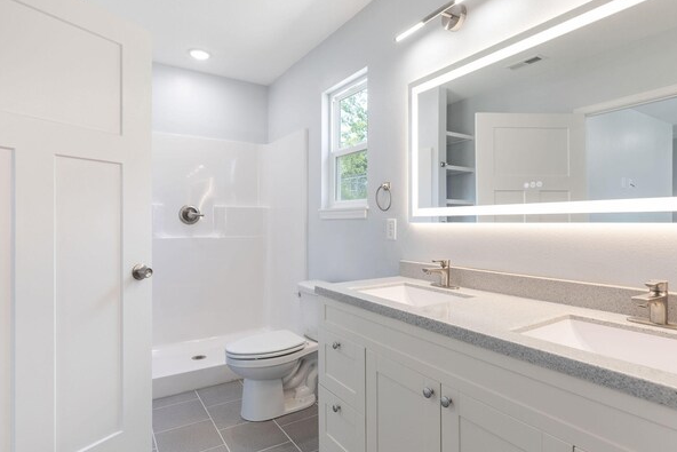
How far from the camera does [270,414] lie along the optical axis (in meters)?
2.21

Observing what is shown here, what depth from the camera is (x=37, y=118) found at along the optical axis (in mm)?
1309

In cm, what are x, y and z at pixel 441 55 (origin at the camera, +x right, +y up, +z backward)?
(49, 81, -173)

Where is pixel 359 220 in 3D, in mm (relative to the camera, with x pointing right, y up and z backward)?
(133, 37, -2293)

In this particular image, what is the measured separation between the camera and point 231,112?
11.2ft

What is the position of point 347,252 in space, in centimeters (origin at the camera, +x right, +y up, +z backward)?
(6, -17, -242)

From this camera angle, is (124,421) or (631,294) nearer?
(631,294)

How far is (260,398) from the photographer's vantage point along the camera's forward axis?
86.9 inches

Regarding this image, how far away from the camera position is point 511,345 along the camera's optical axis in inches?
33.0

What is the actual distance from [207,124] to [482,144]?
254 centimetres

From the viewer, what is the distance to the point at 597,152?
124 centimetres

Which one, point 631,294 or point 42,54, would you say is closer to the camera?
point 631,294

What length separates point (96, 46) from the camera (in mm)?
1464

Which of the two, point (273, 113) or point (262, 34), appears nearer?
point (262, 34)

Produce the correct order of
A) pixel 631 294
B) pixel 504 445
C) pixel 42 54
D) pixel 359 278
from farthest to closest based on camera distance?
1. pixel 359 278
2. pixel 42 54
3. pixel 631 294
4. pixel 504 445

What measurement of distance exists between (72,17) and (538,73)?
1.78m

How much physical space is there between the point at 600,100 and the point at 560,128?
0.15 meters

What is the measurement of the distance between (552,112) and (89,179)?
70.9 inches

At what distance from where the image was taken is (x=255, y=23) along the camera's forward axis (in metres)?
2.44

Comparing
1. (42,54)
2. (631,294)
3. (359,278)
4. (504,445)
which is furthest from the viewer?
(359,278)

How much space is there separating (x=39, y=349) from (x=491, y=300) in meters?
1.62

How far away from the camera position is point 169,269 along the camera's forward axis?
3082mm

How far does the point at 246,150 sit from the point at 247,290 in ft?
4.28
